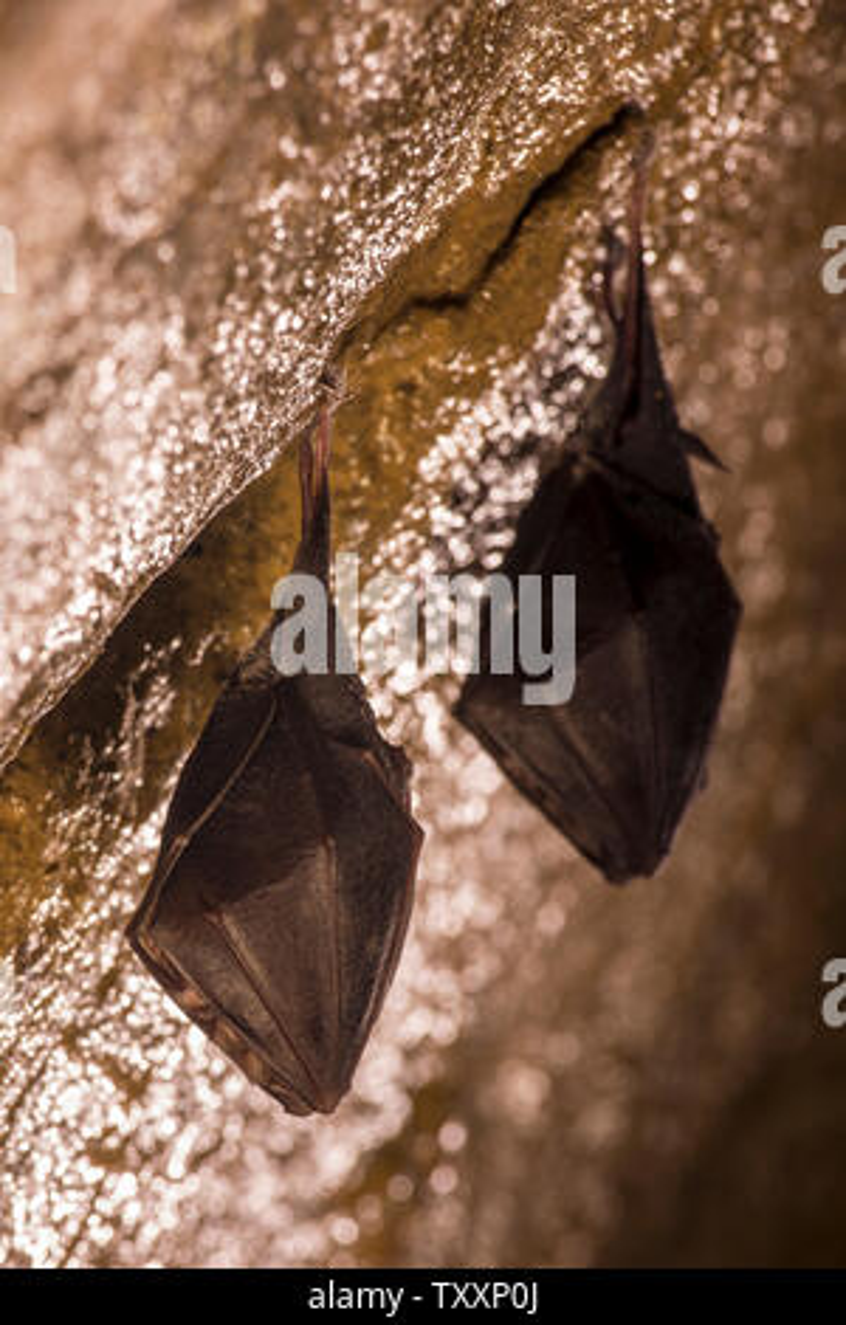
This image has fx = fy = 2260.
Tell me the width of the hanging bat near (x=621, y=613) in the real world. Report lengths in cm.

approx. 2.5cm

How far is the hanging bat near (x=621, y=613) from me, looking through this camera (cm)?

approx. 22.6cm

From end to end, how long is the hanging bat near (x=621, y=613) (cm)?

approx. 7.3cm

